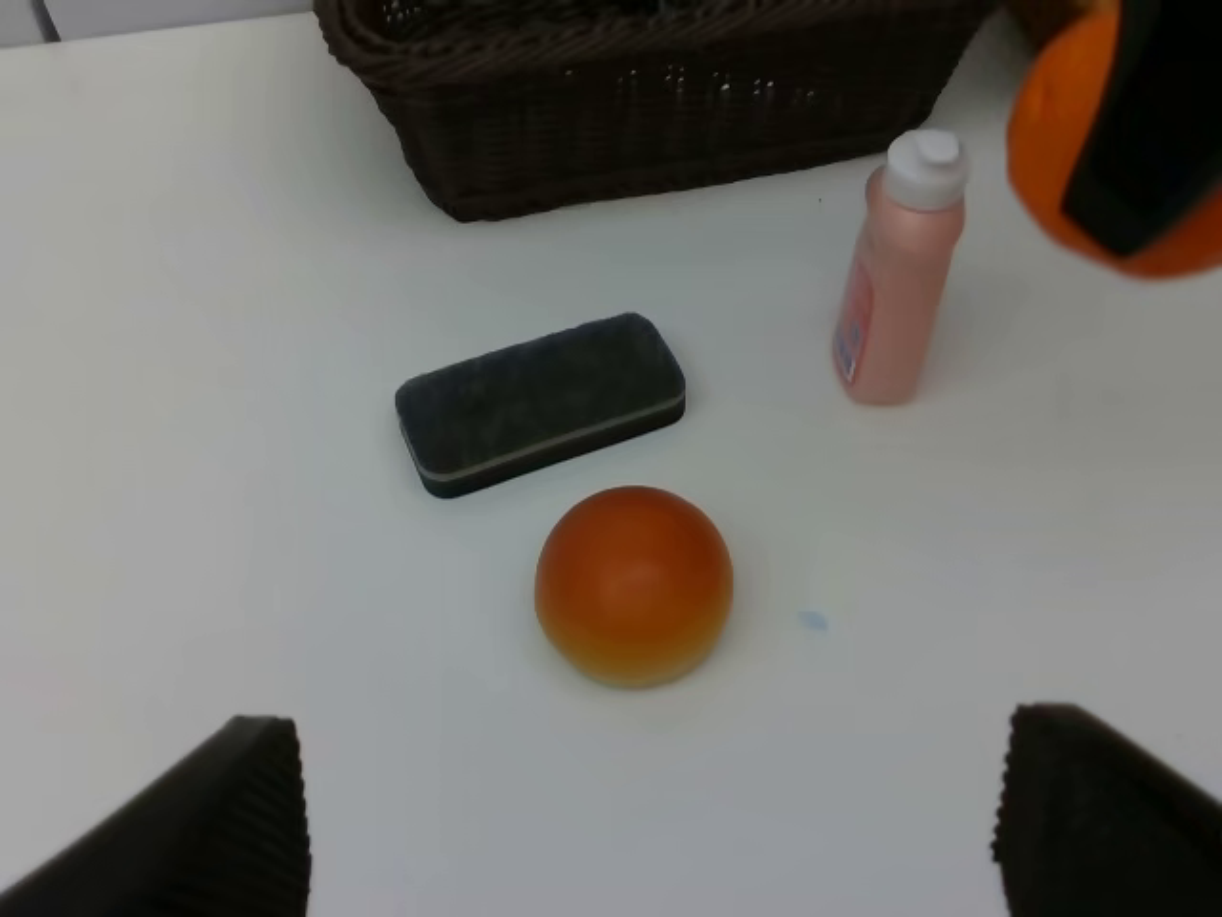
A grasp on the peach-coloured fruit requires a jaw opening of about 2.6 in.
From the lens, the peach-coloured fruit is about 14.8 in away.
